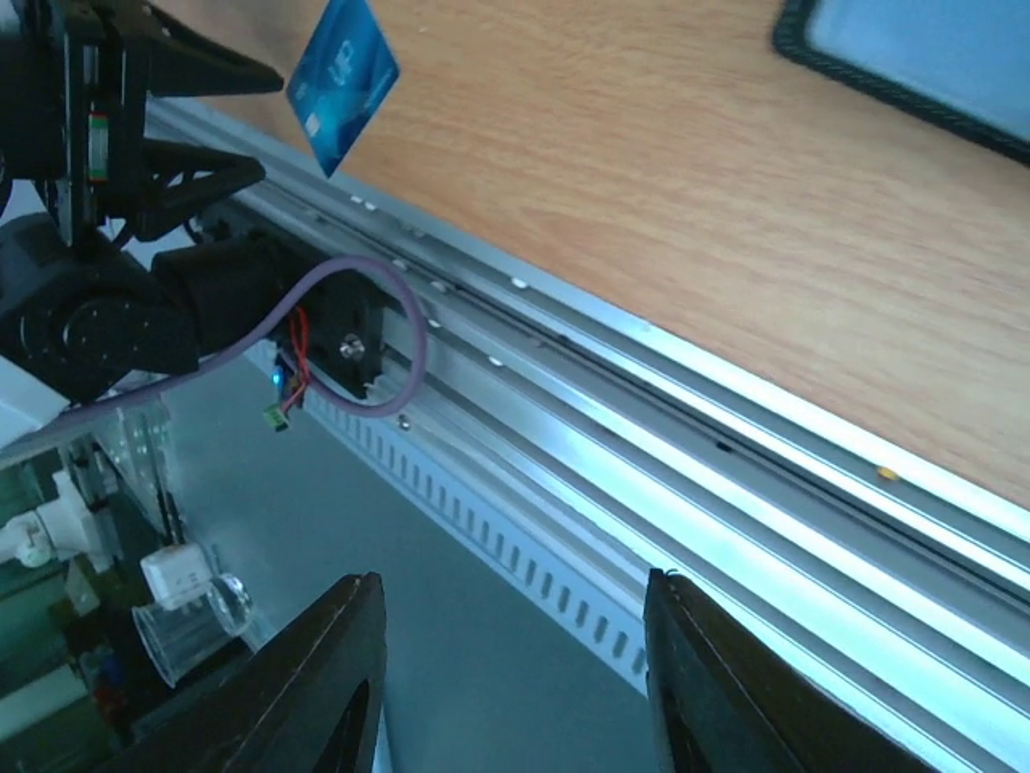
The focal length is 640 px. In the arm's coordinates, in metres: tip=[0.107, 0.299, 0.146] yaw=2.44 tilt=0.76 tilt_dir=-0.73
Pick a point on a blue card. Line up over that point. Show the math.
Blue card: at (345, 76)
Where the gripper would land: (836, 355)
Offset right in the image: about -0.233 m
Offset up in the image: about 0.079 m
Image right, in the arm's axes = (cos(yaw), sin(yaw)) = (cos(2.44), sin(2.44)) = (-0.764, 0.645)
Image up, in the arm's axes = (-sin(yaw), cos(yaw)) = (-0.645, -0.764)
Move = offset right * image right + offset up * image up = -0.233 * (-0.764, 0.645) + 0.079 * (-0.645, -0.764) = (0.127, -0.211) m
Goal = tip + move = (0.107, 0.299) + (0.127, -0.211) = (0.234, 0.088) m
Length of the move = sqrt(0.127^2 + (-0.211)^2) = 0.246 m
Lined up before the move (within 0.02 m)? 0.246 >= 0.02, so no
